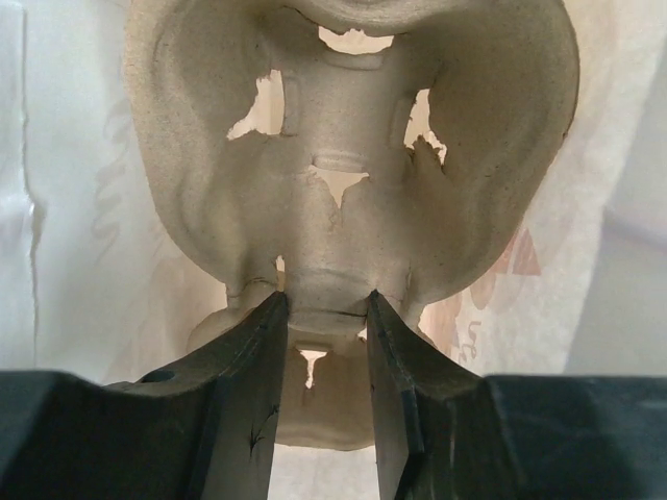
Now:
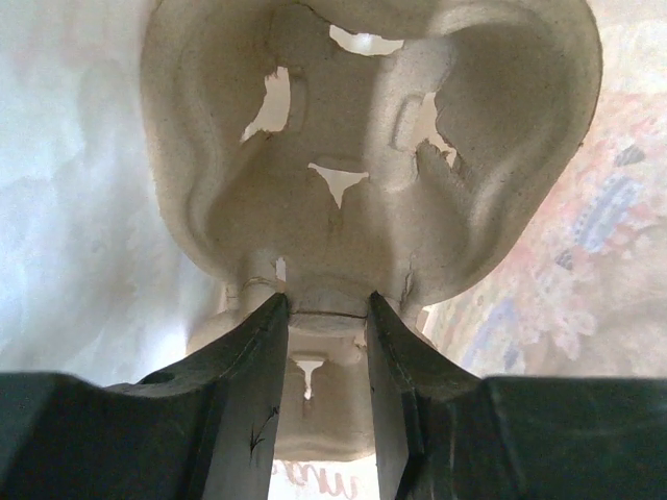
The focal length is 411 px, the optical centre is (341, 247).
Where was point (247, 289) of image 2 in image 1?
moved
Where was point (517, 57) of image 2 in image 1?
moved
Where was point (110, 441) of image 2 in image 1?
on the gripper
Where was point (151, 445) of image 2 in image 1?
on the gripper
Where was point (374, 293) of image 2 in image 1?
moved
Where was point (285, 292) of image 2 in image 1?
moved
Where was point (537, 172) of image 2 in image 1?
moved
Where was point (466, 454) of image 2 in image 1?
on the gripper
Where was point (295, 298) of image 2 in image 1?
moved
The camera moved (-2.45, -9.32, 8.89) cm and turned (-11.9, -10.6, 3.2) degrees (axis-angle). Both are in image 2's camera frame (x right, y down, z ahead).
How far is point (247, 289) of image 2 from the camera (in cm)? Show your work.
Same point in image 1: it moved, so can't triangulate
Depth by eye ≈ 13.8 cm
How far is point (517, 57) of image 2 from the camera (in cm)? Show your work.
Same point in image 1: it moved, so can't triangulate
Depth by eye ≈ 9.5 cm
